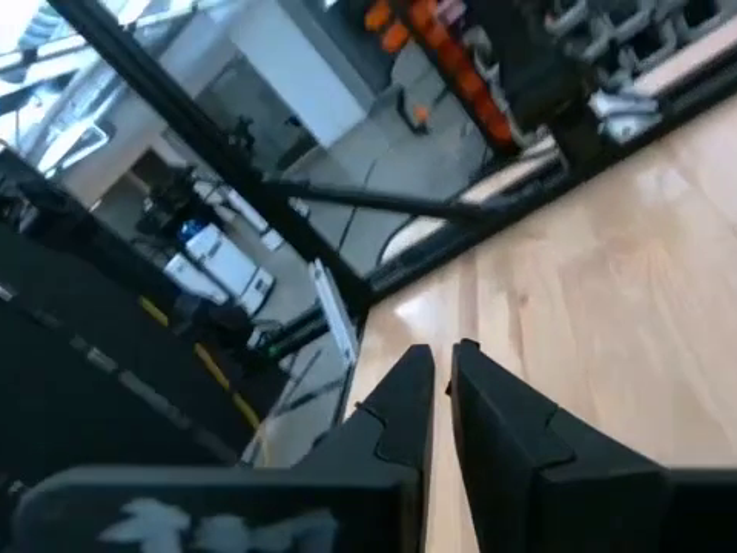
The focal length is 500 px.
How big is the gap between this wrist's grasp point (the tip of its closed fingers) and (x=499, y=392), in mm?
30

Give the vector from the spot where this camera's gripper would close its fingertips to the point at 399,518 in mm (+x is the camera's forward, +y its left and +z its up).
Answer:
(-71, 13, 1)

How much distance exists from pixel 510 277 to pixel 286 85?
4.883 m

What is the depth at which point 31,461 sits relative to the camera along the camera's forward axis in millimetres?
1741

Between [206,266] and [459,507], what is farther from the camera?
[206,266]

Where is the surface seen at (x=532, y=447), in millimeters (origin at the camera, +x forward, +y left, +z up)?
(62, -21, -22)

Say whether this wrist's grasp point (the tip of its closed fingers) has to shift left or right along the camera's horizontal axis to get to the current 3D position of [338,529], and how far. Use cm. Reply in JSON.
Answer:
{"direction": "left", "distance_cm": 1.8}

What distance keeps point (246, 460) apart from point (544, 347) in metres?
2.186

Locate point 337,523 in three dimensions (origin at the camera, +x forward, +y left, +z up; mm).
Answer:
(36, 2, -18)

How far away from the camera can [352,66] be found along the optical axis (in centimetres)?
490.6

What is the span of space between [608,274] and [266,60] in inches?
196.62

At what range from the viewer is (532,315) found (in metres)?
0.473

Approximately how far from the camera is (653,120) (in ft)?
1.717

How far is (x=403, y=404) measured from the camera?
0.074 metres

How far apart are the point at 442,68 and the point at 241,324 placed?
2.023 metres

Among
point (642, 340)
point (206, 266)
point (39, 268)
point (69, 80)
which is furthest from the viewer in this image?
point (69, 80)

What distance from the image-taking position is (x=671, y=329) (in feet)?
1.158

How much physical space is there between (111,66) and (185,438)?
1941mm

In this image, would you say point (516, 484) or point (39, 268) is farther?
point (39, 268)

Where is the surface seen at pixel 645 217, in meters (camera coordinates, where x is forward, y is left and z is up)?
(0.460, -0.264, 0.056)

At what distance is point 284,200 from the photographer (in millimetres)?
655

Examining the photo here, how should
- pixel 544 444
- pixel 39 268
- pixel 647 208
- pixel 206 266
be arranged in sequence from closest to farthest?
pixel 544 444 < pixel 647 208 < pixel 39 268 < pixel 206 266

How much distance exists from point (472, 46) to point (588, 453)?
2518 millimetres

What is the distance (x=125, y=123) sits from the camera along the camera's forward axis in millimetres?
4561

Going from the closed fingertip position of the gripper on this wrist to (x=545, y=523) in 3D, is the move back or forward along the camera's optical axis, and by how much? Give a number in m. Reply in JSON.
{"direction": "back", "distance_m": 0.053}

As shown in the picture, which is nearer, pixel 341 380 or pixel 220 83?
pixel 341 380

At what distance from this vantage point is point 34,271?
206.6 centimetres
